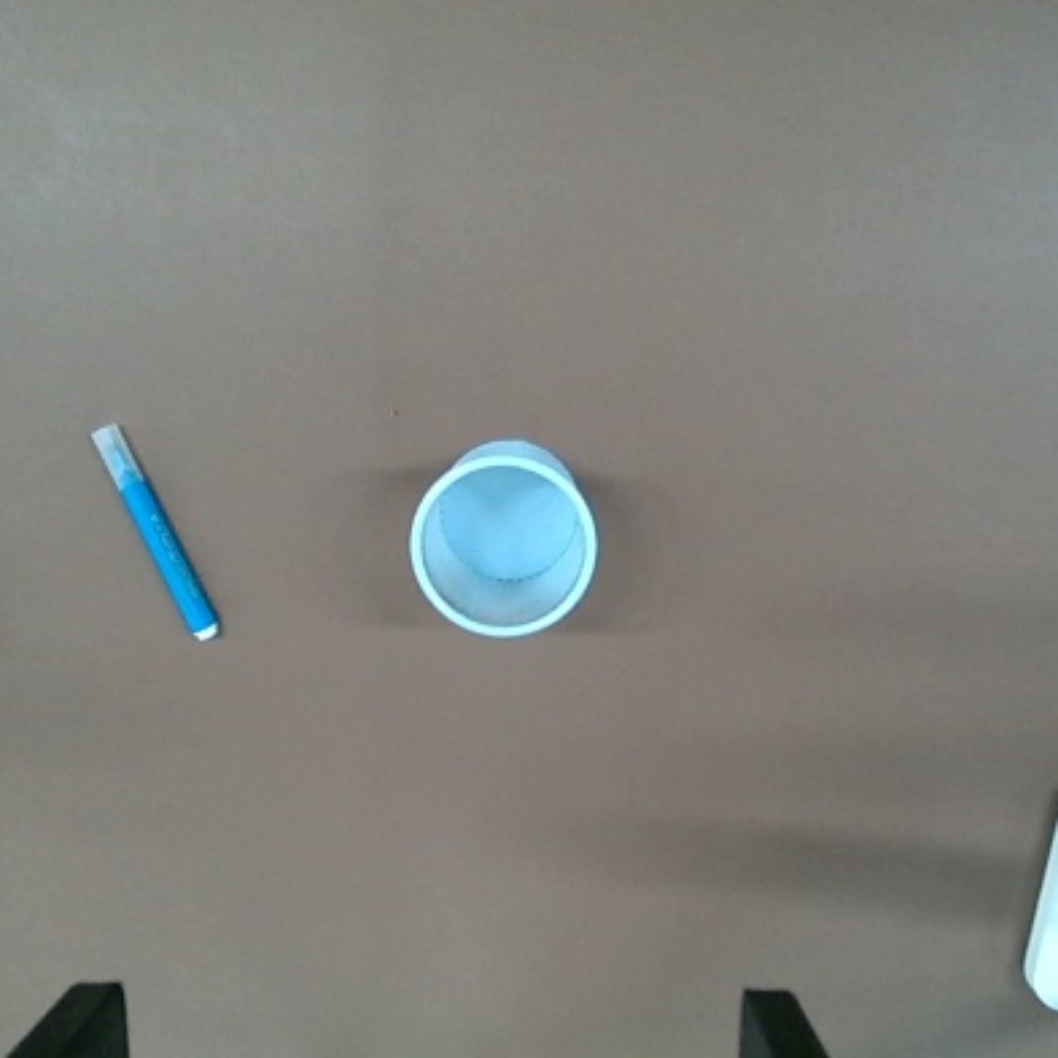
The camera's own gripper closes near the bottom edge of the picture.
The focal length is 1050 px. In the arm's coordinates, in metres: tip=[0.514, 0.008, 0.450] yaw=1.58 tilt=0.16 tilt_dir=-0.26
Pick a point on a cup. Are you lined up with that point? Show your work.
Cup: pixel (504, 537)
Going straight down, the gripper lands at: (520, 534)
Error right in the picture ≈ -0.009 m
Error up in the picture ≈ -0.001 m
Picture right, in the arm's axes = (cos(yaw), sin(yaw)) = (cos(1.58), sin(1.58)) = (-0.009, 1.000)
Picture up, in the arm's axes = (-sin(yaw), cos(yaw)) = (-1.000, -0.009)
Move = error right × picture right + error up × picture up = -0.009 × (-0.009, 1.000) + (-0.001) × (-1.000, -0.009) = (0.001, -0.009) m
Target = tip + move = (0.514, 0.008) + (0.001, -0.009) = (0.515, -0.001) m
Length of the move = √(0.001² + (-0.009)²) = 0.009 m
Lined up (within 0.02 m)? 0.009 < 0.02, so yes
